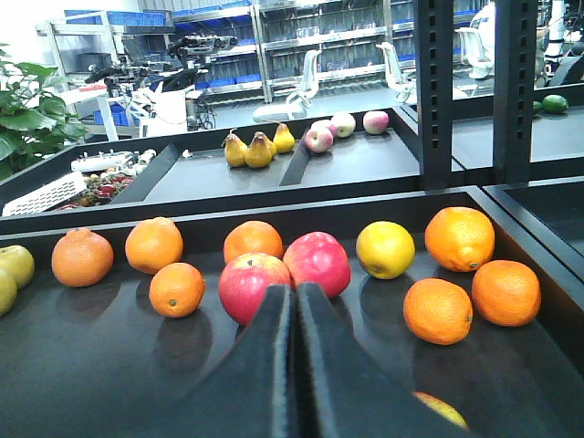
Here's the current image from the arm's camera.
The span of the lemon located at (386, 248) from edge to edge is 8.2 cm.
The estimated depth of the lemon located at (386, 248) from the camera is 63.1 cm.
